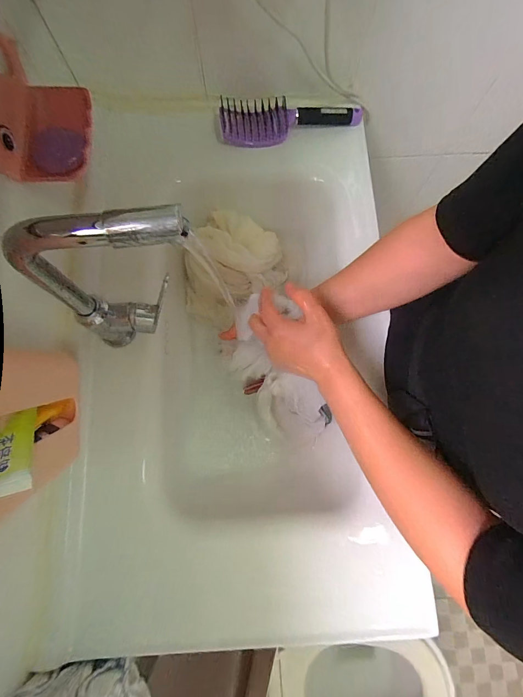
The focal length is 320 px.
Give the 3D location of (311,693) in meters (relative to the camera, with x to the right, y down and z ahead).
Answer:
(0.125, 0.860, 0.794)

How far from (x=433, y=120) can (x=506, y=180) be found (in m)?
0.478

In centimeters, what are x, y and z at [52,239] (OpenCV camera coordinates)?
(-15.4, -8.1, 23.5)

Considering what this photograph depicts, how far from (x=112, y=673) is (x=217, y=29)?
2.751 ft

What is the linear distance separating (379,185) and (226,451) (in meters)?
0.704

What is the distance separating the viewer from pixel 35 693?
336 millimetres

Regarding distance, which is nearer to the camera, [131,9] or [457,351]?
[457,351]

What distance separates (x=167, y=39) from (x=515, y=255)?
1.820 ft

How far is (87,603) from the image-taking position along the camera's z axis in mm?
379

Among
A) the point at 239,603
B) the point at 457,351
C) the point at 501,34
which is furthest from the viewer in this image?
the point at 501,34

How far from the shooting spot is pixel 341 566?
0.429m

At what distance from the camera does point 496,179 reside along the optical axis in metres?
0.293

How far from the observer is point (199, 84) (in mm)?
530

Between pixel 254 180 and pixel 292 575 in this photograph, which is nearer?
pixel 292 575

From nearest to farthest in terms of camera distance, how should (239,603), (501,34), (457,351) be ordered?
1. (457,351)
2. (239,603)
3. (501,34)

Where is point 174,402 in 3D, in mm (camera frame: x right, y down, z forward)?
(-150, 94, 553)

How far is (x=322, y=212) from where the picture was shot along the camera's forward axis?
0.580 meters

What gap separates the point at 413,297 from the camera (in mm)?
391

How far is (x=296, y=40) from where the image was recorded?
0.454 meters

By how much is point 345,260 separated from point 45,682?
2.380 ft

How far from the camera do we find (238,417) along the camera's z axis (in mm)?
573

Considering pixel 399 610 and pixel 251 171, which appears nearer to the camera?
pixel 399 610

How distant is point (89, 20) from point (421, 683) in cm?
149.4
